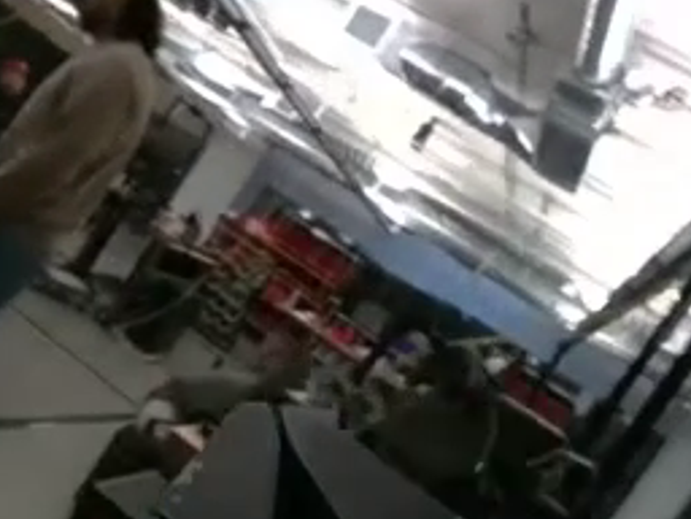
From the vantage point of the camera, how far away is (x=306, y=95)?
18.573 ft

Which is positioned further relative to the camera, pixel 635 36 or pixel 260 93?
pixel 260 93

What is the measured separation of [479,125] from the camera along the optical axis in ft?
18.429

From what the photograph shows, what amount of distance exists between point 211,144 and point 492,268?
197.1 centimetres

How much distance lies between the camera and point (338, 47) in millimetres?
5609

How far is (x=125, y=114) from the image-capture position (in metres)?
2.089

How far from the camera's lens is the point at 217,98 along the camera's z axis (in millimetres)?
5717

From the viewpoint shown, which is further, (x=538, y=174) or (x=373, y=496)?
(x=538, y=174)

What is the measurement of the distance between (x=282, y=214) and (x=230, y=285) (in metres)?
0.569

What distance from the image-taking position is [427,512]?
77mm

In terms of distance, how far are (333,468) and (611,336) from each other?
5569 millimetres

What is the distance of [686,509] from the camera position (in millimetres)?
4817

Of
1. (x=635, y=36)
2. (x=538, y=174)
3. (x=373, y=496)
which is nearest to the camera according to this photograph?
(x=373, y=496)

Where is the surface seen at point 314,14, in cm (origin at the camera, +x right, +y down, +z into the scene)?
(-21.7, -153.0, 559.1)

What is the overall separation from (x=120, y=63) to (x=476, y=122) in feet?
12.416

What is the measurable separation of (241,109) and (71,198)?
372.4 centimetres

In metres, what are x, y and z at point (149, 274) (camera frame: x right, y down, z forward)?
(-1.337, 0.100, 5.822)

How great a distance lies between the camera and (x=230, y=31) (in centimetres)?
564.7

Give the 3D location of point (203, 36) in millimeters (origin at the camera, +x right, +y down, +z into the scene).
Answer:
(-933, -1442, 5658)

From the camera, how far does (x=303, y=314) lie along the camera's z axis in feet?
18.482

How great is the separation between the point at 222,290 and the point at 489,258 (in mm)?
1711

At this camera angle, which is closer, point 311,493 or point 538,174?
point 311,493

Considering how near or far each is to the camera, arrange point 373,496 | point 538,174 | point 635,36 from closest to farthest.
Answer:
point 373,496 → point 635,36 → point 538,174
